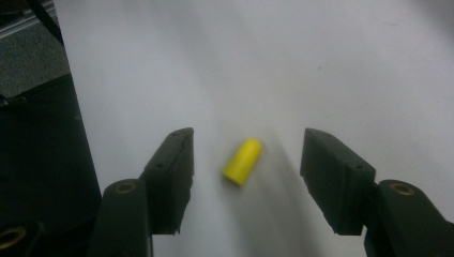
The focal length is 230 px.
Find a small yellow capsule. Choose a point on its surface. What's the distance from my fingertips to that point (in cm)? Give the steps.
Where the fingertips would meet: pixel (245, 141), depth ≈ 11.2 cm
Small yellow capsule: pixel (239, 168), depth ≈ 11.3 cm
Ahead = object depth - fingertip depth = 11.3 - 11.2 = 0.1 cm
Right of the fingertips ≈ -0.3 cm
Down from the fingertips ≈ 1.3 cm
Total distance = √(ahead² + right² + down²) = √(0.1² + (-0.3)² + 1.3²) = 1.3 cm
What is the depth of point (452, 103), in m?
0.127
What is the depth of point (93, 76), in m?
0.151
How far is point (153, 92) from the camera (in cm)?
14.4
